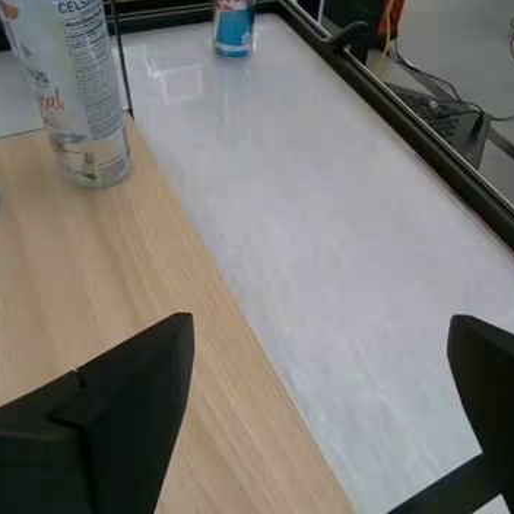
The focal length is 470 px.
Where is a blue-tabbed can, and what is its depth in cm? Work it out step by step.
Pixel: (231, 31)
Edge pixels: (214, 22), (253, 23)
Size in the image = sqrt((253 - 214)^2 + (23 - 22)^2) = 39 px
Physical size ≈ 4.9 cm
Depth = focal length * physical size / size in the image = 470 * 4.9 / 39 = 59.1 cm
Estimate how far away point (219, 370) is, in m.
0.293
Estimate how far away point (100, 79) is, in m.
0.317
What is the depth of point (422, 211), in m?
0.476
